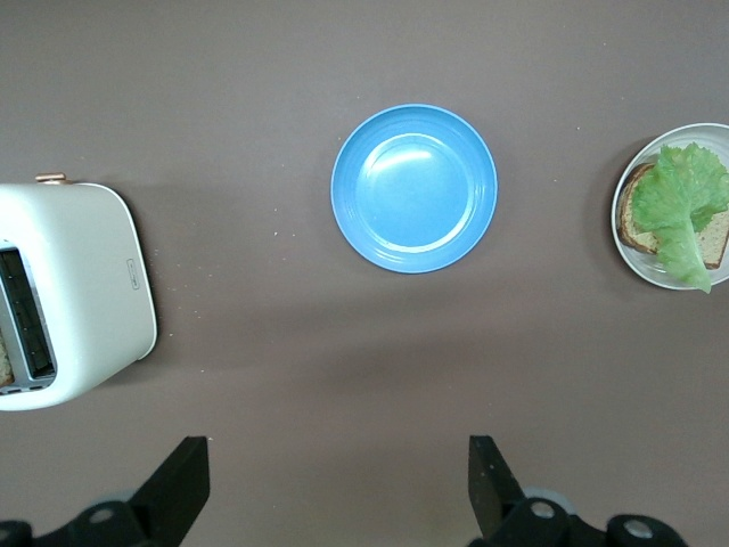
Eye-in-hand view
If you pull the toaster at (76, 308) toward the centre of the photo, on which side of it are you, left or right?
right

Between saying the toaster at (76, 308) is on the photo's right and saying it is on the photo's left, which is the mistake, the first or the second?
the first

